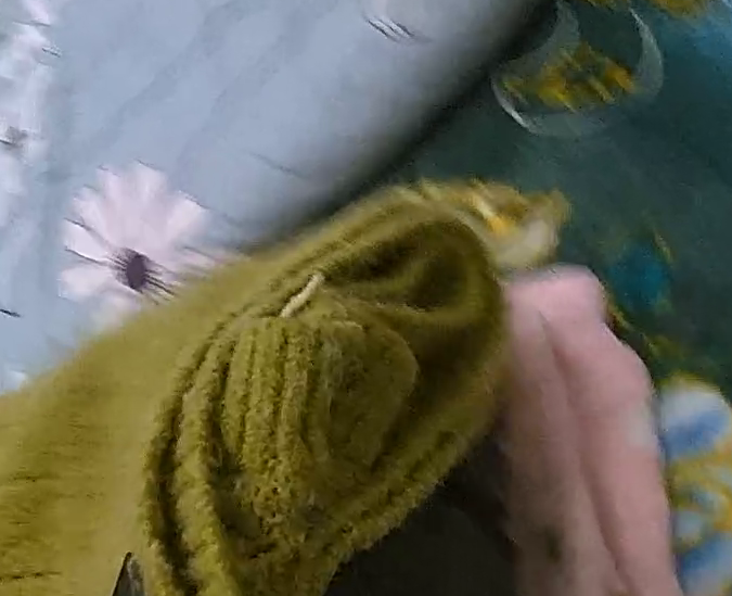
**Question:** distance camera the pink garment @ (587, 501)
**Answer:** 23.7cm

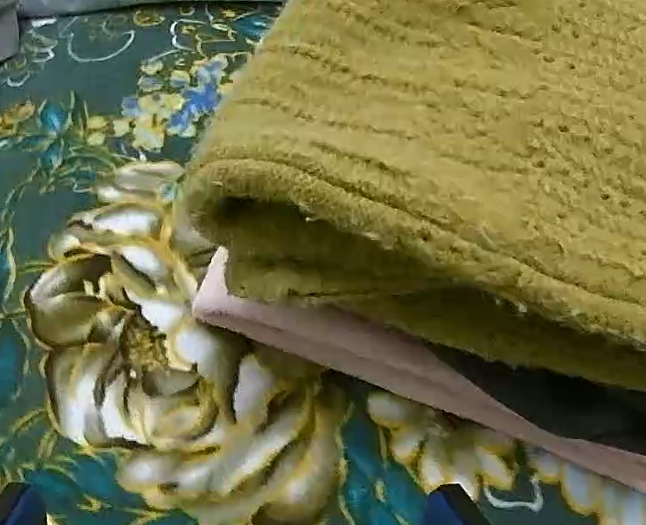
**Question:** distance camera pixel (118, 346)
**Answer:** 28.4cm

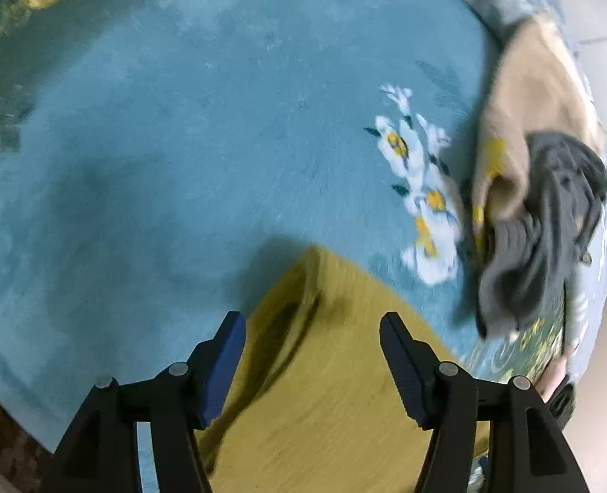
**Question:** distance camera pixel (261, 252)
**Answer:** 18.0cm

